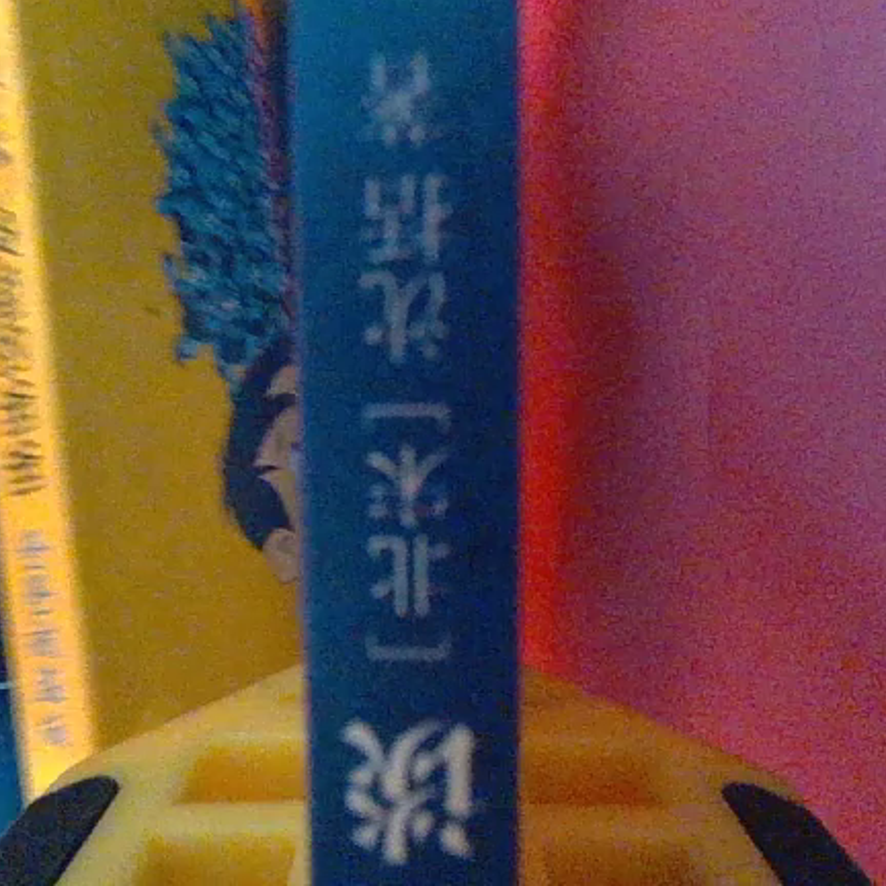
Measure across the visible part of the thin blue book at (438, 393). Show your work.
Real size: about 1.2 cm
Edges: (298, 393), (517, 393)
Size in the image = 517 - 298 = 219 px
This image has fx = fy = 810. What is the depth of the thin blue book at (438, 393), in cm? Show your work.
Distance = focal length * real size / size in the image = 810 * 1.2 / 219 = 4.4 cm
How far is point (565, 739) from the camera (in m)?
0.07
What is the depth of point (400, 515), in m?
0.05
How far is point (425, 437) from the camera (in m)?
0.05
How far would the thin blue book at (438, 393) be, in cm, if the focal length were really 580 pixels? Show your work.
Distance = focal length * real size / size in the image = 580 * 1.2 / 219 = 3.2 cm
